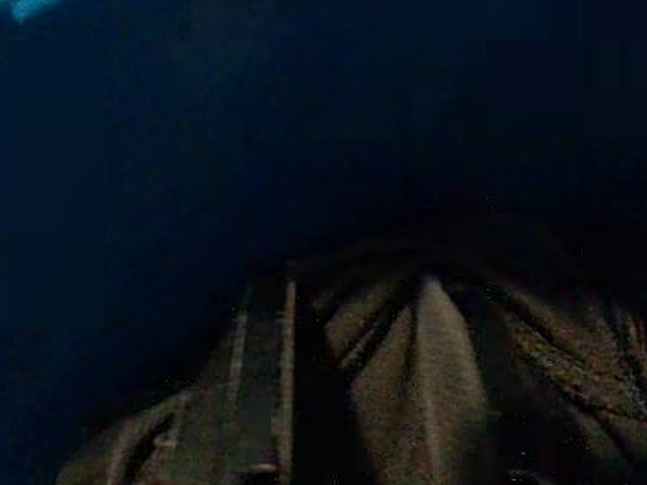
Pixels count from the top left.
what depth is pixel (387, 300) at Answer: 0.10 m
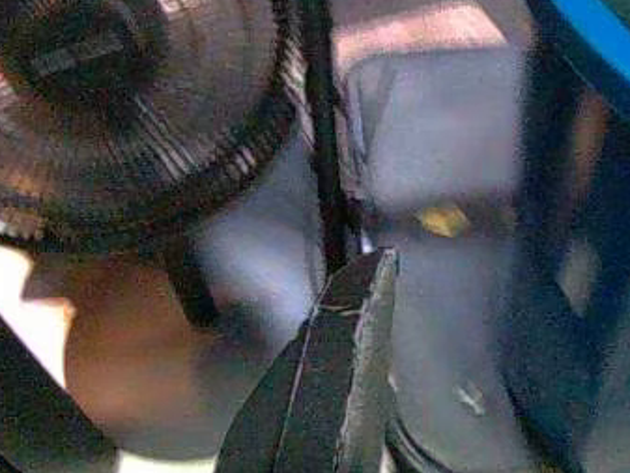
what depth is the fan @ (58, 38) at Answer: 0.57 m
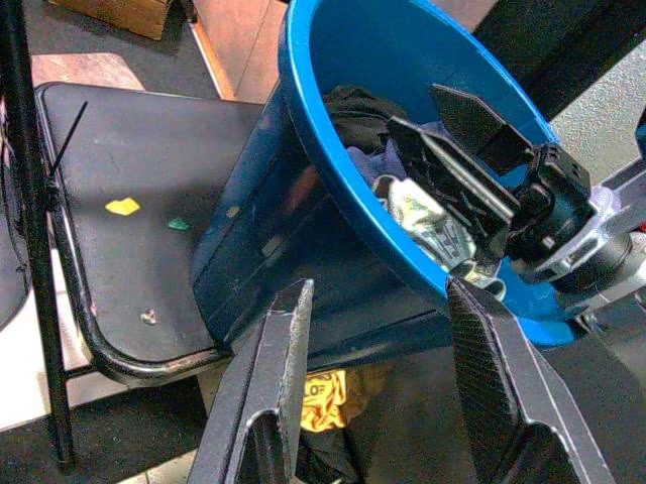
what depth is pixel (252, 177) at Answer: 0.30 m
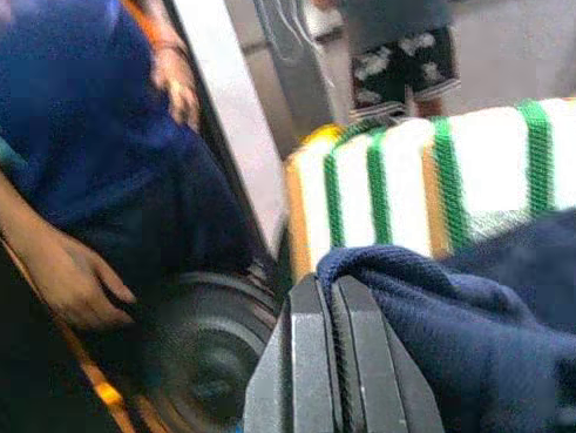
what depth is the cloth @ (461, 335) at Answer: 0.11 m
